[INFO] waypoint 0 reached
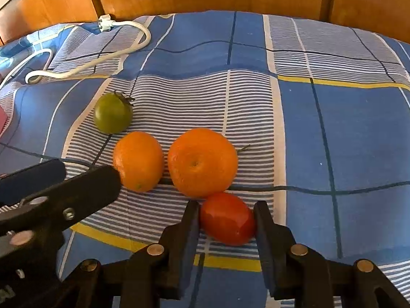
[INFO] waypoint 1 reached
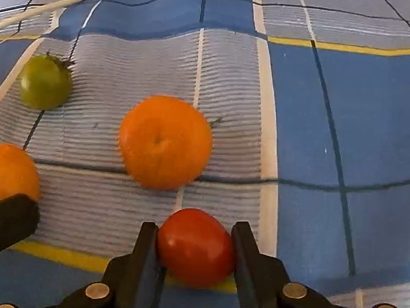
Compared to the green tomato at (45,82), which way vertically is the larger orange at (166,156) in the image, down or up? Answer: down
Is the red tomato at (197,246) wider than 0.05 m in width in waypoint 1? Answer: no
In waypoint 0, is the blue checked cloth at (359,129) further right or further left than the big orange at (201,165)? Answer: right
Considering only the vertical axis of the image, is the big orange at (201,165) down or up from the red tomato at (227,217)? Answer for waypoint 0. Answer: up
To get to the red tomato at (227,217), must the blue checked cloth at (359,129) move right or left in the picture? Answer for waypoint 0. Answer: left
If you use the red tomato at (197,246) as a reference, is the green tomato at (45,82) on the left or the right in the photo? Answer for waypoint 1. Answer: left
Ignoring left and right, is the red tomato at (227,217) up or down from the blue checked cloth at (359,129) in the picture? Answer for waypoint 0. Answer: down
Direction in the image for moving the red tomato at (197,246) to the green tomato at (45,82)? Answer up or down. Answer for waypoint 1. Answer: up
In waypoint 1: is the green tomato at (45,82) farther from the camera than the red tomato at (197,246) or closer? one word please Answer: farther
